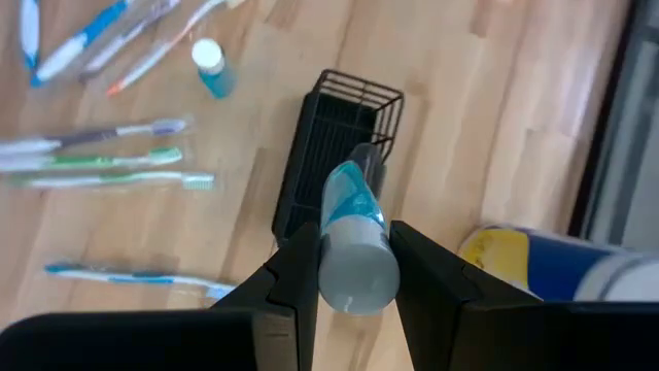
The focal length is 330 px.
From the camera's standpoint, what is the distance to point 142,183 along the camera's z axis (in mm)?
338

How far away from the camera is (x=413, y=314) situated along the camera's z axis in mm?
81

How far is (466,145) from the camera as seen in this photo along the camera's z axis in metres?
0.405

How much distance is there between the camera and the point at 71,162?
1.058 ft

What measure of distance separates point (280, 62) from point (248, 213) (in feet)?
0.548

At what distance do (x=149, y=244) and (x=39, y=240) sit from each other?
10.0 centimetres

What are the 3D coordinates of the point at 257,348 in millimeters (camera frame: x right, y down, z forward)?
(-9, 21, 42)

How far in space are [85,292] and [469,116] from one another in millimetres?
459

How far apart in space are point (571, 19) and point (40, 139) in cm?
62.1

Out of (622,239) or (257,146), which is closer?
(257,146)

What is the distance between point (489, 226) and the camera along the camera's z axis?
0.397 metres

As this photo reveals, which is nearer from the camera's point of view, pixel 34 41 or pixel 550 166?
pixel 34 41

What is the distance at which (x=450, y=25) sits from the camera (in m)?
0.398

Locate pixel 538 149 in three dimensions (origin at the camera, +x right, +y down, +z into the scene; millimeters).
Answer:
(265, -41, 423)

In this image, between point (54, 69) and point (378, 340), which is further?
point (378, 340)

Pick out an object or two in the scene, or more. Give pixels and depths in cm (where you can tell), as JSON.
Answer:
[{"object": "teal bottle", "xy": [353, 232], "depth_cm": 9.3}, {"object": "black caddy", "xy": [335, 164]}]

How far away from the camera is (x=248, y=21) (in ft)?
1.172

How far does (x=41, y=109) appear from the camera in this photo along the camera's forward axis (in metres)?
0.322
